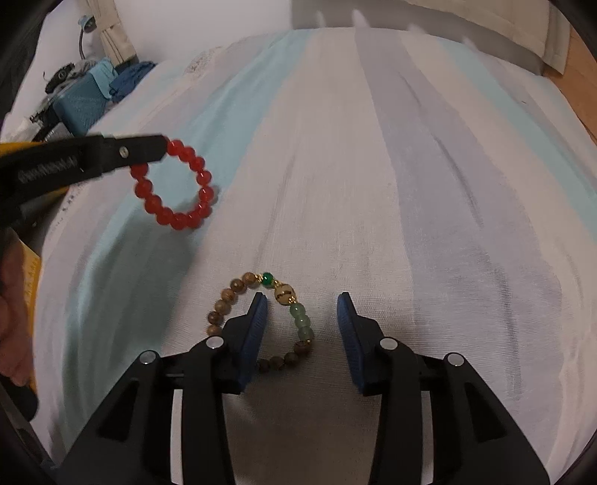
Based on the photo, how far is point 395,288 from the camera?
125mm

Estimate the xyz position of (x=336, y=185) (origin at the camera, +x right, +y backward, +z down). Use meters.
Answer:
(0.025, -0.177, -0.045)

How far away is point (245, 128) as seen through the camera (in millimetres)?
251

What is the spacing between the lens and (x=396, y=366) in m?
0.064

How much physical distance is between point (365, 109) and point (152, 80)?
2.921 ft

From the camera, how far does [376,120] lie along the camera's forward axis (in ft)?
0.764

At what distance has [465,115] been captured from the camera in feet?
0.794

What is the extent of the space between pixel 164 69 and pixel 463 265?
3.567 feet

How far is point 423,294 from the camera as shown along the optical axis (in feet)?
0.394

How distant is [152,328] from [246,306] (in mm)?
73

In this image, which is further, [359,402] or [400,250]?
[400,250]

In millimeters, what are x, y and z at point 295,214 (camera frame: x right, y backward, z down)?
(-7, -164, -20)

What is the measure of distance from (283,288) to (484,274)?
0.134 metres

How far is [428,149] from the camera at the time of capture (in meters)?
0.196

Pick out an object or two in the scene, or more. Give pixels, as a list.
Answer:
- red bracelet (174, 188)

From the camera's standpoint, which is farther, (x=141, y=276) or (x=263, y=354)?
(x=141, y=276)

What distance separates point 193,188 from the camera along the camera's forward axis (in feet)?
0.647

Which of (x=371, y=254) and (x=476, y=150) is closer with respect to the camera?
(x=371, y=254)
